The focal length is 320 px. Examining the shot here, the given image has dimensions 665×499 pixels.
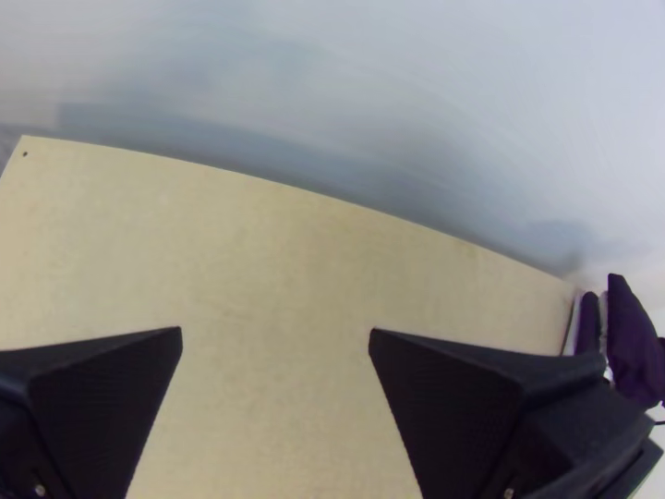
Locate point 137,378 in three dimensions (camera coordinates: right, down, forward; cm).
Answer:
(-4.9, 3.4, 6.5)

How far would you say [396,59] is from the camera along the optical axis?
30.1 centimetres

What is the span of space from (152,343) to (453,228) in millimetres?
636

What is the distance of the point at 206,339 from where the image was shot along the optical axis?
0.262 metres

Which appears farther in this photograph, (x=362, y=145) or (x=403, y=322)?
(x=362, y=145)

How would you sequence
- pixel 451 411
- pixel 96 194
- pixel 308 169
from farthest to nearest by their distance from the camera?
1. pixel 308 169
2. pixel 96 194
3. pixel 451 411

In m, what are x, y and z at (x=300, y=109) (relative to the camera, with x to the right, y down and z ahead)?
(-0.036, -0.182, 0.385)

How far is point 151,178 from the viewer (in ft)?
0.927

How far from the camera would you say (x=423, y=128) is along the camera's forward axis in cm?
39.9

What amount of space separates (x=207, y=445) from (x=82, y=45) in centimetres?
48.6

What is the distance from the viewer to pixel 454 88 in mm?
326

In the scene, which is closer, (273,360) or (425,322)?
(273,360)

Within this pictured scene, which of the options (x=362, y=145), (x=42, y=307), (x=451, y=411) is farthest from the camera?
(x=362, y=145)

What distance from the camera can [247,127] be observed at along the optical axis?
16.41 inches

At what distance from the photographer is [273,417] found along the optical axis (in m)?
0.264

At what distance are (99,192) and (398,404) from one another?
1.062 feet

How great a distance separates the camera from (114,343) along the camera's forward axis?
0.197 ft

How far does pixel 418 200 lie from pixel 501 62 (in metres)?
0.305

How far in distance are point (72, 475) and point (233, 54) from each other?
38.3 cm

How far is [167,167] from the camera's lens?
0.959 feet

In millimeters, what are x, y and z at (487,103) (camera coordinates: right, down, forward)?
(202, -178, 337)

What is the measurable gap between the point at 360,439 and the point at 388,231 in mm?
231
